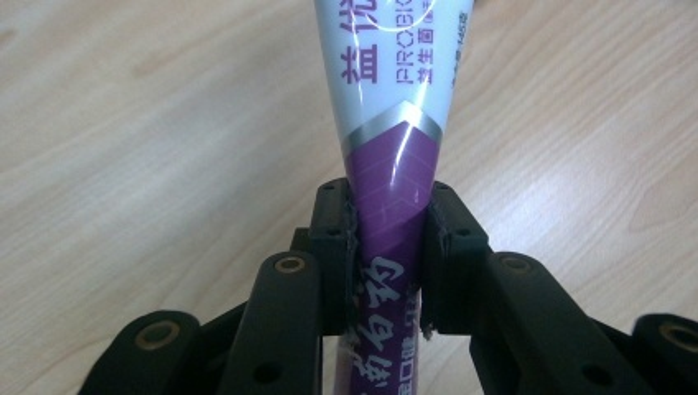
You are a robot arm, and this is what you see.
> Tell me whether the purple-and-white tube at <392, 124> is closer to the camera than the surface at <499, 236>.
yes
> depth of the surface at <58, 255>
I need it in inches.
roughly 6.8 in
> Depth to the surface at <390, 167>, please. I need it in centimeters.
roughly 8.2 cm
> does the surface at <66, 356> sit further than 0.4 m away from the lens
no
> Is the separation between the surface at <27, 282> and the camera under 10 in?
yes
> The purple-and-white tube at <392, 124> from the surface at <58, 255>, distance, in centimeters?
roughly 18.3 cm
